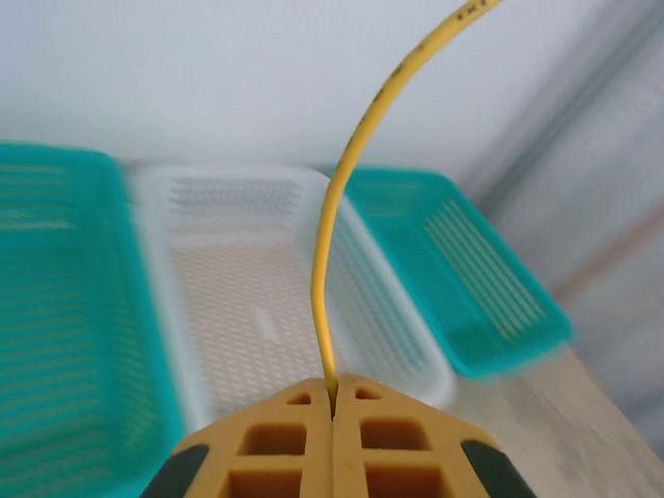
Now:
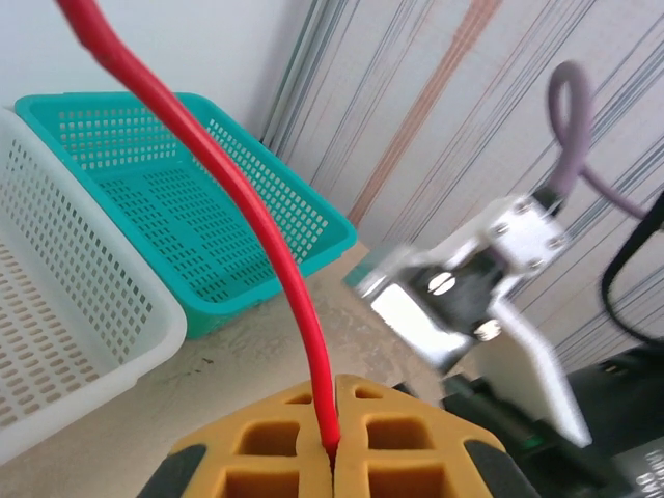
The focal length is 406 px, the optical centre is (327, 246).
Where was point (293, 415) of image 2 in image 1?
on the gripper
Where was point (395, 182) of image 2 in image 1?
[605, 281]
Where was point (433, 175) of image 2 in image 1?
[652, 286]
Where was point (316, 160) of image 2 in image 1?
[520, 240]
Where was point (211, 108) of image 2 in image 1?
[449, 185]
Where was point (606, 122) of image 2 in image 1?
out of view
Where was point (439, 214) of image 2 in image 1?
[650, 325]
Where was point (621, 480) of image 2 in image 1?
out of view
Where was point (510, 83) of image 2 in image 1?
out of view
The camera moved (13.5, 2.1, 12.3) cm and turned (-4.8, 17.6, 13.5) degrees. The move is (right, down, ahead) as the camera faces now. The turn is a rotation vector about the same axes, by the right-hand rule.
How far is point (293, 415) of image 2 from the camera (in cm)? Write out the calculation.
In image 1: it moves with the camera, so can't triangulate
Estimated depth ≈ 7.3 cm
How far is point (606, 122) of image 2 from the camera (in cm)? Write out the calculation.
In image 1: out of view, so can't triangulate
Estimated depth ≈ 52.3 cm
